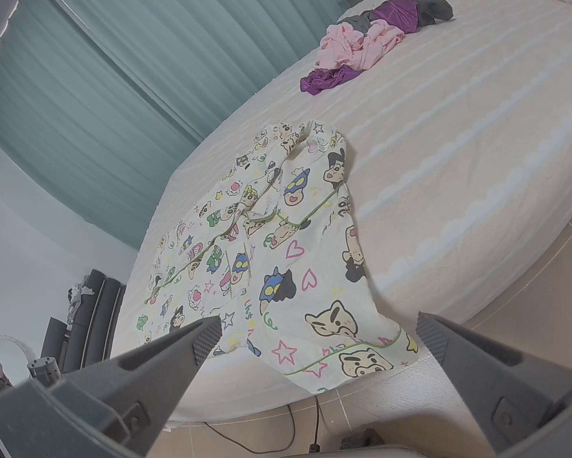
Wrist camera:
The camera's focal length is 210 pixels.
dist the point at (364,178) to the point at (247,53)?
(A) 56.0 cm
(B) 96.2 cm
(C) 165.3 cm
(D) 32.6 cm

C

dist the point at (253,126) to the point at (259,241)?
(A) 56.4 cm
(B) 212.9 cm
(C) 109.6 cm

A

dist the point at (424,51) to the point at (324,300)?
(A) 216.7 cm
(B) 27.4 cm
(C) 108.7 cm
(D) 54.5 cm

D

